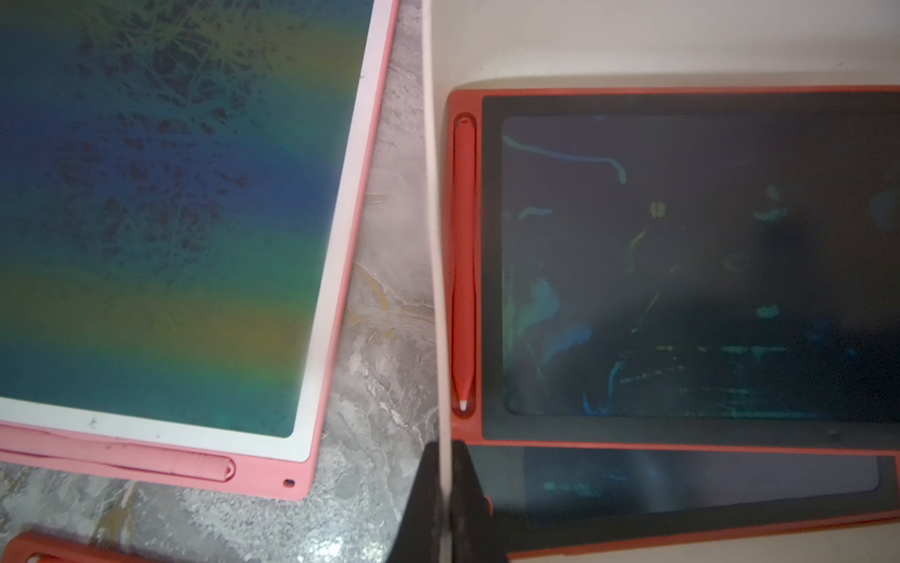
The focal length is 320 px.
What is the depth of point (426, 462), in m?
0.082
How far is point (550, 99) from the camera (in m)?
0.144
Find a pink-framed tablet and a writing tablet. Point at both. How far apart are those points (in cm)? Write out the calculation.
Pink-framed tablet: pixel (189, 127), depth ≈ 14.7 cm
Writing tablet: pixel (682, 239), depth ≈ 13.9 cm
Gap in the image plane ≈ 23.0 cm
Depth gap = 14.7 - 13.9 = 0.8 cm
Straight-line distance = √(gap in the image plane² + depth gap²) = √(23.0² + 0.8²) = 23.0 cm
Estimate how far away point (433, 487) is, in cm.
7.4
